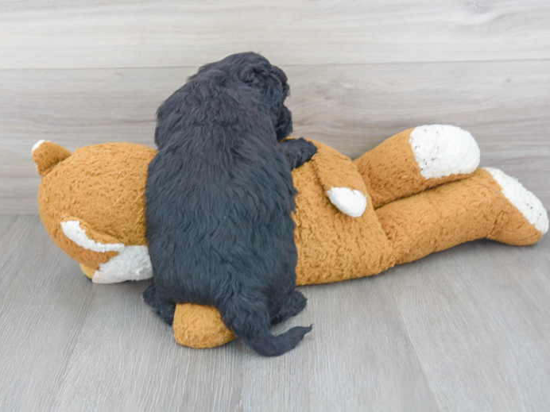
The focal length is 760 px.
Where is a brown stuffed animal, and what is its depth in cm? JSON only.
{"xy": [327, 216], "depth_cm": 83.9}
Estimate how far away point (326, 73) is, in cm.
95.7
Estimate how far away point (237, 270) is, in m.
0.74
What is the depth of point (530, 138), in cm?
96.6
